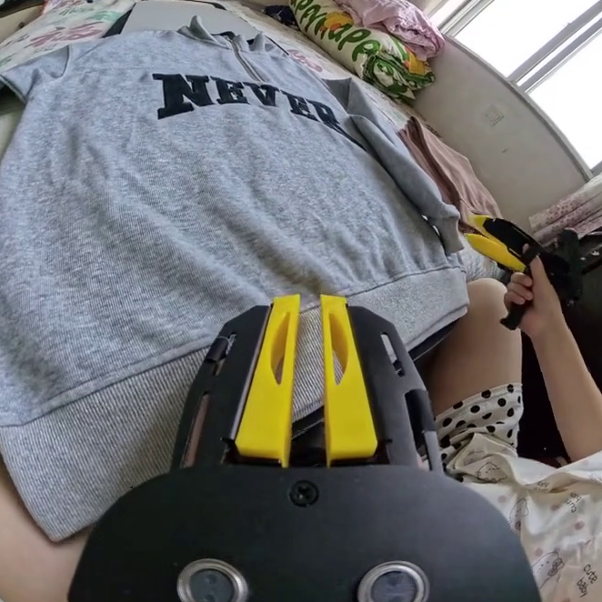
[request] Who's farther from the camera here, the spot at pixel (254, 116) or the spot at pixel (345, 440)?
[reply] The spot at pixel (254, 116)
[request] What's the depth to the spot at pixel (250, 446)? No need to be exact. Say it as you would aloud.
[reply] Six centimetres
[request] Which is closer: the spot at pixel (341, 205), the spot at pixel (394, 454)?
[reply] The spot at pixel (394, 454)
